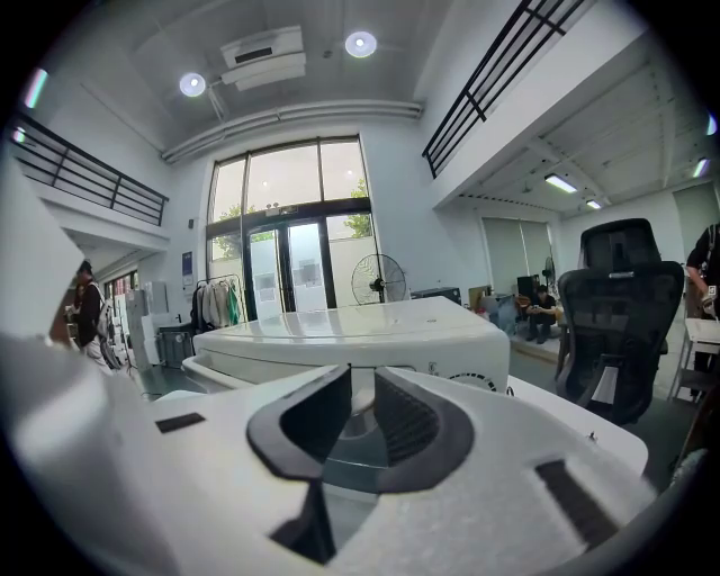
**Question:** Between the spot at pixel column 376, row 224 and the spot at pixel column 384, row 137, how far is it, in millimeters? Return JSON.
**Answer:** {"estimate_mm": 2090}

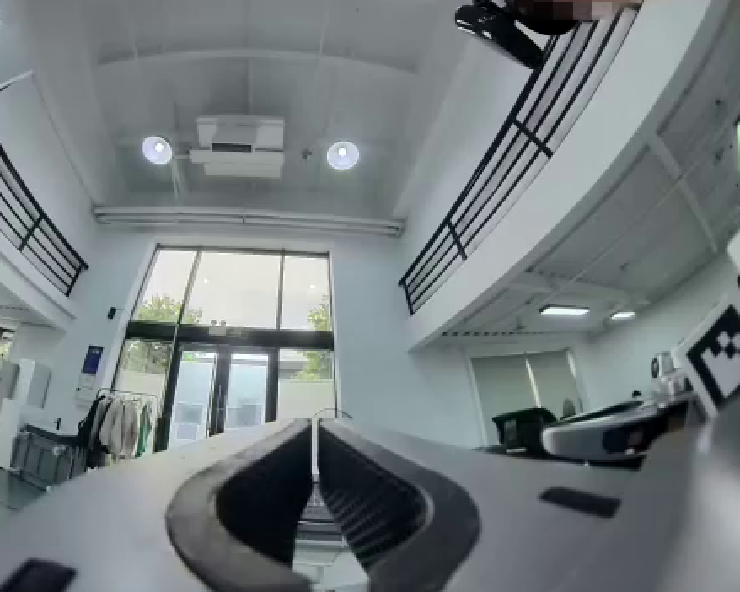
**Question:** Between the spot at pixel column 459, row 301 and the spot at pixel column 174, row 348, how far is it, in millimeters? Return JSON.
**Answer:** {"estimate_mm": 4141}

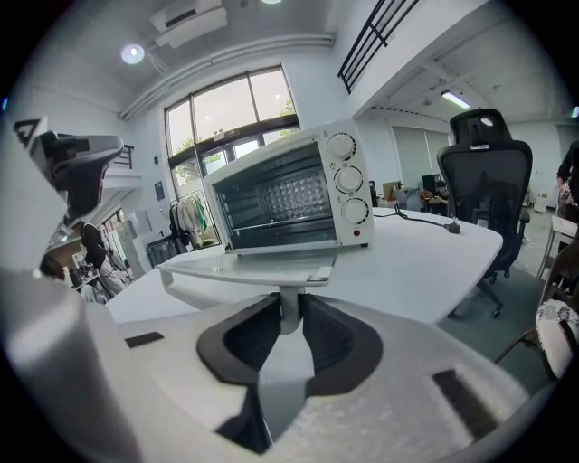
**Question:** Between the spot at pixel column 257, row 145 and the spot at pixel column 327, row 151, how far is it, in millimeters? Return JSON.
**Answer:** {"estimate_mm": 3280}

